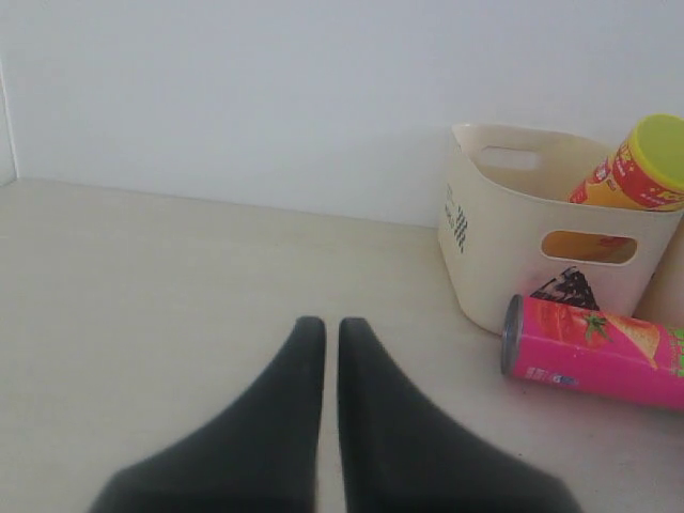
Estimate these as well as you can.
Q: closer one? the spot at pixel [460, 304] / the spot at pixel [64, 455]
A: The spot at pixel [64, 455].
Q: am i right that the spot at pixel [562, 170] is further from camera than the spot at pixel [481, 280]
A: Yes.
Q: What's the range from the camera to the spot at pixel [381, 255], in mm?
A: 575 millimetres.
Q: For this image, determine the depth of the spot at pixel [260, 176]. (Unit: mm)
A: 636 millimetres.
Q: Estimate the true distance between the spot at pixel [52, 136] and the spot at pixel [460, 304]. (Unit: mm)
A: 506 millimetres.
Q: Range to the spot at pixel [52, 136], in mm?
A: 629 millimetres.
